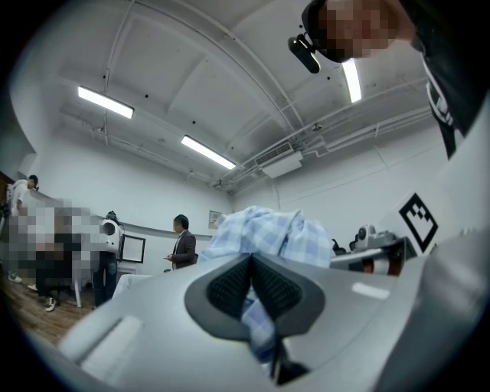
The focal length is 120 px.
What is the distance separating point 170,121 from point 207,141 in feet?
2.781

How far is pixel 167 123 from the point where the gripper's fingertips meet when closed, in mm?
2542

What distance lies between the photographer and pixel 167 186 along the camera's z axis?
2582 millimetres

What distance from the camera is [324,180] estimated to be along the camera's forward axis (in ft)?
7.480

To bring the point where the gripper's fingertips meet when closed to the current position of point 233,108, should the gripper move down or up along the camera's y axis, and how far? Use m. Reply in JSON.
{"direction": "up", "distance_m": 1.690}

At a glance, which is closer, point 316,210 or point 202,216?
point 316,210

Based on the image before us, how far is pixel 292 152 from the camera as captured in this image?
226.1 centimetres

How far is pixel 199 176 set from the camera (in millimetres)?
3221

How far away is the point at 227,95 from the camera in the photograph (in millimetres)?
1634

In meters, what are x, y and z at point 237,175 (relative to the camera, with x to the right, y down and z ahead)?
(-0.308, -0.586, 3.493)

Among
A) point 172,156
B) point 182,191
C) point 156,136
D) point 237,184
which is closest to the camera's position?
point 156,136

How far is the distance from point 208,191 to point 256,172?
160.0 cm

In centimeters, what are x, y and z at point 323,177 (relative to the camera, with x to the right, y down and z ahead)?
(170.2, -39.5, 231.8)

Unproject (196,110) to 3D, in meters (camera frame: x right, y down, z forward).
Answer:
(-0.977, -1.603, 1.803)

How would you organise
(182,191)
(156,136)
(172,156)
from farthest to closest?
1. (182,191)
2. (172,156)
3. (156,136)

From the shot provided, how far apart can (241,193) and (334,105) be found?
3548 millimetres

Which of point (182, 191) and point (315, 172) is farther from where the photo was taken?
point (182, 191)

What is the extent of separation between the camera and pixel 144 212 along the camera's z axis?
80.05 inches

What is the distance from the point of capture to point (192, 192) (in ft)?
10.115

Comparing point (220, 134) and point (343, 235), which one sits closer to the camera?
point (343, 235)

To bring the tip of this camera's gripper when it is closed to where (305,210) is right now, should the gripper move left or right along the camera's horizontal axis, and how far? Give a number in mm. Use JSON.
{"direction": "right", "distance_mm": 1286}

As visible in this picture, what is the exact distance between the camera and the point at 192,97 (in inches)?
61.48

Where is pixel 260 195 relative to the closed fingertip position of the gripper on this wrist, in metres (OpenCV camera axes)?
(0.369, -0.029, 3.234)

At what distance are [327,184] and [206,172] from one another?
306.4 cm

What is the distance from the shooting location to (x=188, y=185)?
3031 millimetres

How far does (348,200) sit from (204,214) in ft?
11.550

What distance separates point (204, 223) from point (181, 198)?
926mm
